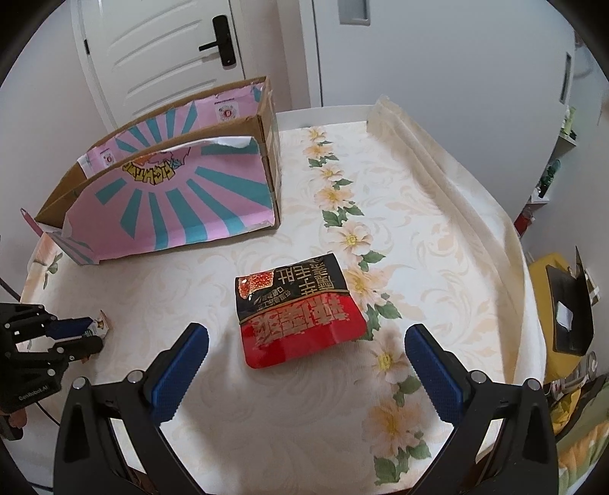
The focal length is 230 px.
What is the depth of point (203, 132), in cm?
12.1
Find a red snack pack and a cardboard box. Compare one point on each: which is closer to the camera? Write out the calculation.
Red snack pack: at (297, 310), depth ≈ 13.9 cm
Cardboard box: at (153, 133), depth ≈ 24.4 cm
Comparison: 13.9 < 24.4
Closer to the camera: red snack pack
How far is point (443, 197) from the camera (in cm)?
18.7
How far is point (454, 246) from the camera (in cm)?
17.2
